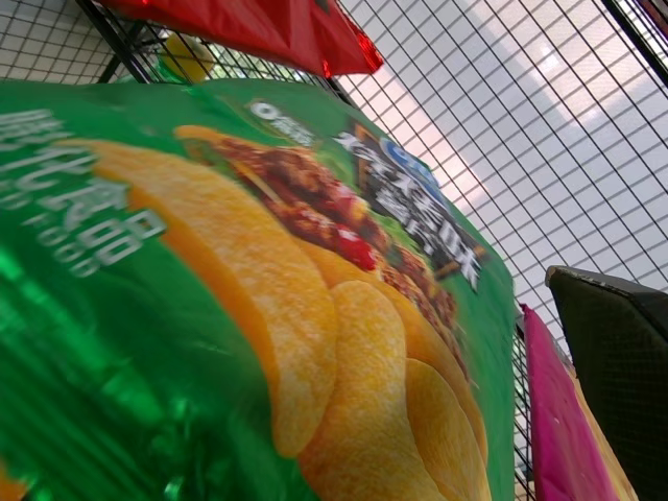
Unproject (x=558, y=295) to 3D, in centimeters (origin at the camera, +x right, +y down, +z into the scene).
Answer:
(5.2, 1.1, 9.2)

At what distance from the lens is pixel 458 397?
108mm

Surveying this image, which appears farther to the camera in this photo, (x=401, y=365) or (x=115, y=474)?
(x=401, y=365)

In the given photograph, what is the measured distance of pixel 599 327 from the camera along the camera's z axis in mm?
79

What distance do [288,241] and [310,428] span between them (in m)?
0.040

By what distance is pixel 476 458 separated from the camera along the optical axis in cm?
10.4

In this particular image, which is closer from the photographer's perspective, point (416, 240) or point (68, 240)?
point (68, 240)

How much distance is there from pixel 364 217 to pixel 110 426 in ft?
0.281

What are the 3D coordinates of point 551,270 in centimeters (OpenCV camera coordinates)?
(5.1, 0.5, 9.3)

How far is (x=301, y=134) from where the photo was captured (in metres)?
0.138

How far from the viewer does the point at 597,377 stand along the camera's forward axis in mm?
79

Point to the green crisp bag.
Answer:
[262,304]

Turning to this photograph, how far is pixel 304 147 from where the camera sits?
13.2 cm

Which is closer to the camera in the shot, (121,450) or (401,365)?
(121,450)

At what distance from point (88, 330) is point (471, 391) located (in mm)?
97

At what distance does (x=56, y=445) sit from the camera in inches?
2.39

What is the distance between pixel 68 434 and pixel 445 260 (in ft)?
0.403

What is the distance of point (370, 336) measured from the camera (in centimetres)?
9.4
